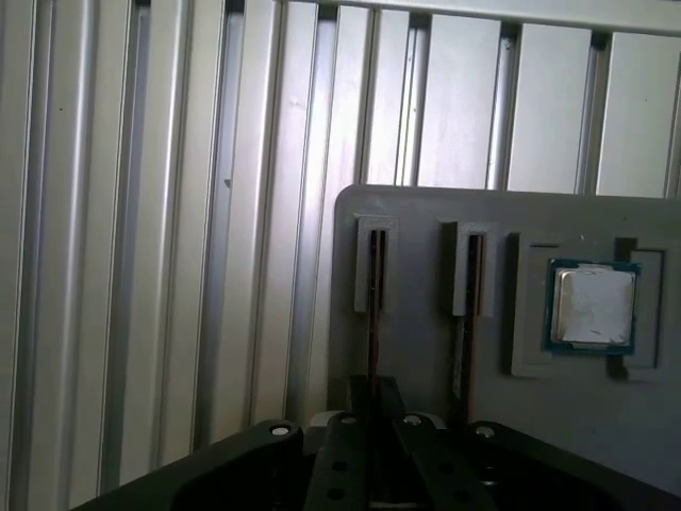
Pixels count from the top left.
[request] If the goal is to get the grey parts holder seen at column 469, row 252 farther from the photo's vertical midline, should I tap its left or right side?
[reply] Left.
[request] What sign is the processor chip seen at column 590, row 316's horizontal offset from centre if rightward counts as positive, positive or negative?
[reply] Positive.
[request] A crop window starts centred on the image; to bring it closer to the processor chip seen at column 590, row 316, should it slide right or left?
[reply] Right.
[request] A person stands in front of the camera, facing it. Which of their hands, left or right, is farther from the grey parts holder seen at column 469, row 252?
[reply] Right.
